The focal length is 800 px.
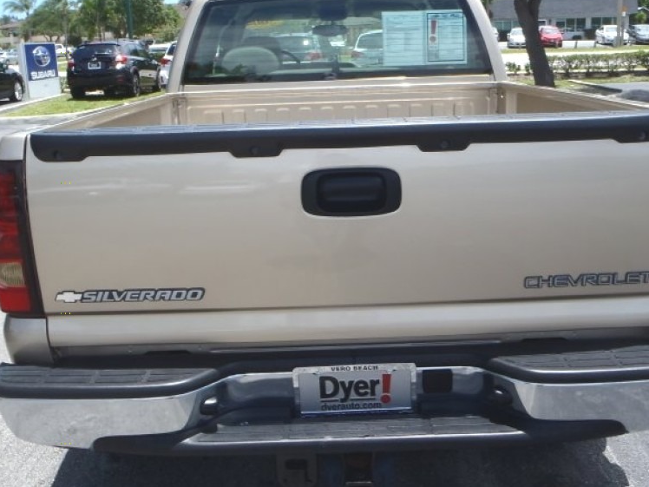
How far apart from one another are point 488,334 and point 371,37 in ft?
8.74

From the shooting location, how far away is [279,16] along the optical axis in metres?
4.77

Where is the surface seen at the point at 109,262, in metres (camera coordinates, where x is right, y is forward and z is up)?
(-0.69, 2.57, -0.06)

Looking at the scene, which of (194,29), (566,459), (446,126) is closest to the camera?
(446,126)

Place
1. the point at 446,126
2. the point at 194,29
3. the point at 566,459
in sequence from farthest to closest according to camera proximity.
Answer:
1. the point at 194,29
2. the point at 566,459
3. the point at 446,126

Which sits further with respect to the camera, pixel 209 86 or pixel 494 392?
pixel 209 86

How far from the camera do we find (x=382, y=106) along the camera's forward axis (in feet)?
15.1

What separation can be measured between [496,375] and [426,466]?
1176 mm

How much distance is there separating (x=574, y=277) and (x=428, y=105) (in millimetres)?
2203

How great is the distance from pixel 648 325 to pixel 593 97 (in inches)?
45.0

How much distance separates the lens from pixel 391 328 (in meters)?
2.67

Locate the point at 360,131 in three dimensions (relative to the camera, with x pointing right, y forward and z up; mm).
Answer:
(114, 2524, 354)

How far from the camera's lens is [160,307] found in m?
2.64

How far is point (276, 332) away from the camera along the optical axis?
265 cm

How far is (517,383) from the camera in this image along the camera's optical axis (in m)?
2.57

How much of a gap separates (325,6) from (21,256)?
9.10ft

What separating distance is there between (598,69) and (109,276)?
25160 millimetres

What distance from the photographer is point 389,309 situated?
105 inches

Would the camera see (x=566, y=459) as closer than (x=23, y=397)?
No

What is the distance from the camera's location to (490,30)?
183 inches

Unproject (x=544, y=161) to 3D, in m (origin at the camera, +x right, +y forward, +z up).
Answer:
(0.69, 2.51, 0.26)

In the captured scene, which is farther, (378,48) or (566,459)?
(378,48)

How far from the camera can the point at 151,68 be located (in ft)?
75.0
